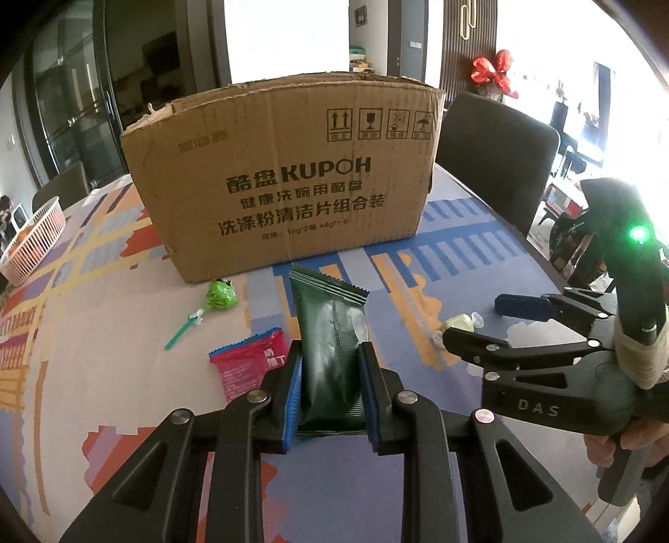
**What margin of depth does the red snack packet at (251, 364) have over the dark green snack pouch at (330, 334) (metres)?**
Approximately 0.036 metres.

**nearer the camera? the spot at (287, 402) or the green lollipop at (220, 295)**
The spot at (287, 402).

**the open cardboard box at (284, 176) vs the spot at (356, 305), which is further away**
The open cardboard box at (284, 176).

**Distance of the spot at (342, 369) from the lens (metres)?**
Approximately 0.110 metres.

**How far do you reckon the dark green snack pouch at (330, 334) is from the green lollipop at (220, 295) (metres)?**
Approximately 0.111 metres.

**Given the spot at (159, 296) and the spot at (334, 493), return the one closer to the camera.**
The spot at (334, 493).

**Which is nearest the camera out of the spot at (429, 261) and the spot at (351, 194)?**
The spot at (351, 194).

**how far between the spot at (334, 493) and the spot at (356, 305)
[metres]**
Approximately 0.113 metres.

